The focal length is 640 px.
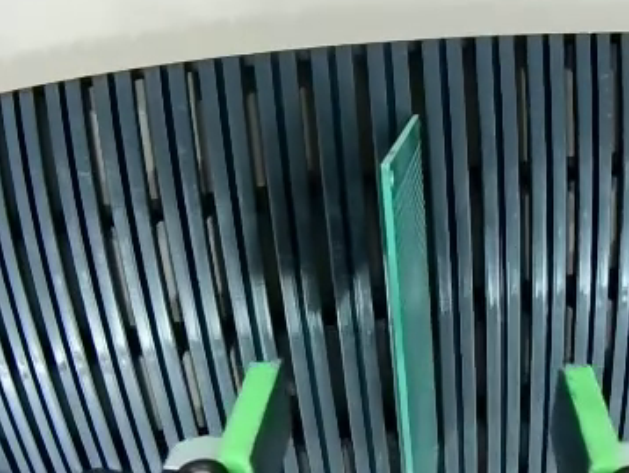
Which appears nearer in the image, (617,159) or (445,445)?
(617,159)

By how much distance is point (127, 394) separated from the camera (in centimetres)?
19.9

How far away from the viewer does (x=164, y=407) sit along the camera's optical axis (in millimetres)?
201

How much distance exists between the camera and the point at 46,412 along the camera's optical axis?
204 mm

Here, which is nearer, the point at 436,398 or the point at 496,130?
the point at 496,130

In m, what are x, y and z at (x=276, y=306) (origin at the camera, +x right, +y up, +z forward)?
(-0.012, -0.022, 0.195)

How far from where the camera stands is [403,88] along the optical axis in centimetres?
17.3

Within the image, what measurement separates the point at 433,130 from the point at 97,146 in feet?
0.327

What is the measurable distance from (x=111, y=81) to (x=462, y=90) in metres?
0.103

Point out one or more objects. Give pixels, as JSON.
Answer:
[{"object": "board", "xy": [408, 289]}]

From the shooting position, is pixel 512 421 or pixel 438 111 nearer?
pixel 438 111

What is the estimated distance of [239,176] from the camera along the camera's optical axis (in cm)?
18.0

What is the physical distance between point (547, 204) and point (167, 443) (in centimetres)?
15.1

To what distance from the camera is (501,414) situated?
0.206m

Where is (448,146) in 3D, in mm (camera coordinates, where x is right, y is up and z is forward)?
(39, 27, 181)

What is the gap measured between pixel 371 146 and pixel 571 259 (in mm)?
76

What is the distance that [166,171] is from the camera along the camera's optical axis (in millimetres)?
179

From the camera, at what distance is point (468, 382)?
20.2 cm
